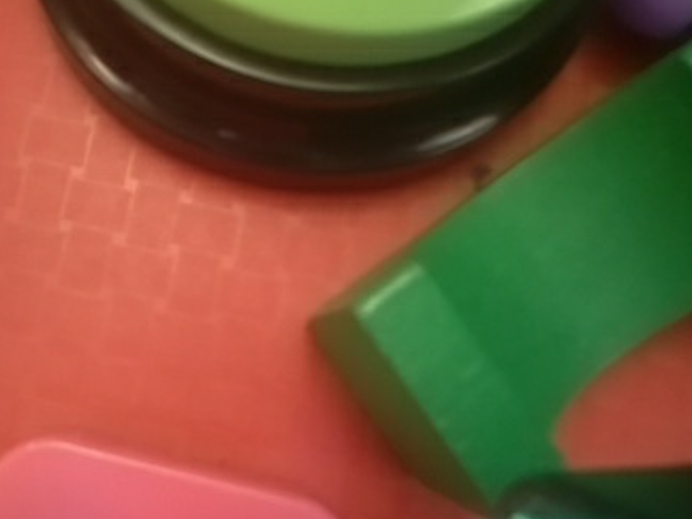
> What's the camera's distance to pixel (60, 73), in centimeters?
Approximately 10.3 cm.
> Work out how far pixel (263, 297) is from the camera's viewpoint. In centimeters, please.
Approximately 10.2 cm.
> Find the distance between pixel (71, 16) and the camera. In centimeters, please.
Approximately 9.3 cm.
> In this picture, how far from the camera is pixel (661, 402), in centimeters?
Approximately 11.1 cm.
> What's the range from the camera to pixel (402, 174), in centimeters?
Approximately 10.3 cm.
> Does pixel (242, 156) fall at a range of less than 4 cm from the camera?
No.
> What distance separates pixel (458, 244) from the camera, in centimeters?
Approximately 9.5 cm.
